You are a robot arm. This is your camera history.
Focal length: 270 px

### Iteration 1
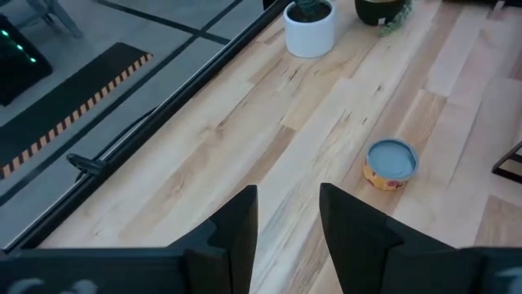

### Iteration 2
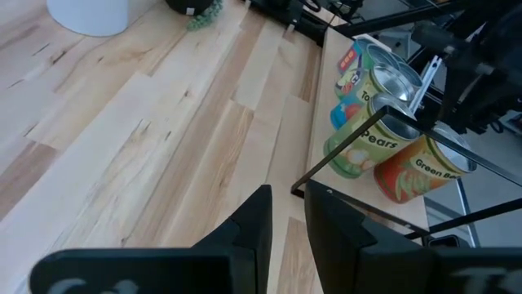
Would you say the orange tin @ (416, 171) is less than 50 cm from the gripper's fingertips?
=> Yes
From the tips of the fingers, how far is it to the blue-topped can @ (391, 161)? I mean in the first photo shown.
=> 28.8 cm
